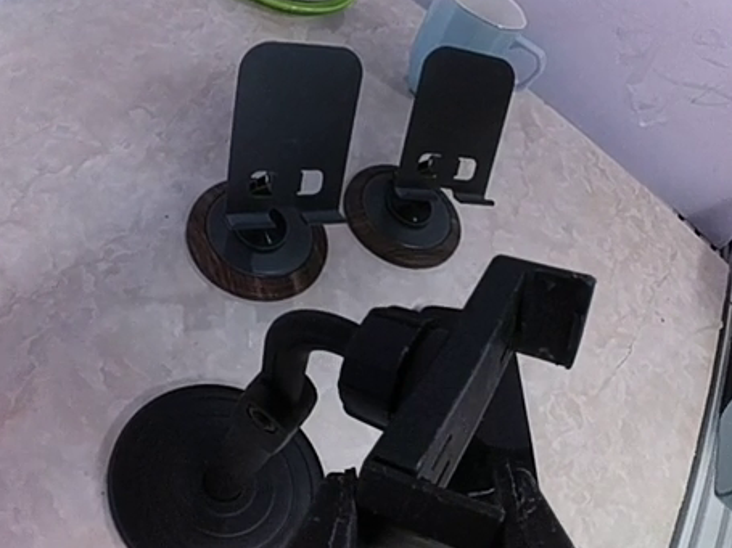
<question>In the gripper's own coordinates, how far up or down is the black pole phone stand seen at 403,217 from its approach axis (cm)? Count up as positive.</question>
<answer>-9.8</answer>
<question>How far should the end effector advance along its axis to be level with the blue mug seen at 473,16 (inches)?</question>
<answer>16.3</answer>
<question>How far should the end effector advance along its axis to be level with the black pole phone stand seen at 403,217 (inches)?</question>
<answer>12.2</answer>
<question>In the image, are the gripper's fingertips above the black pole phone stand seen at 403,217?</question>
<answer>no</answer>
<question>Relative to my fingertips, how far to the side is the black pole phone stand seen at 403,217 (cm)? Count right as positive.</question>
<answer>-1.2</answer>
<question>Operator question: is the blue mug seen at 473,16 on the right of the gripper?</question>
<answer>yes</answer>
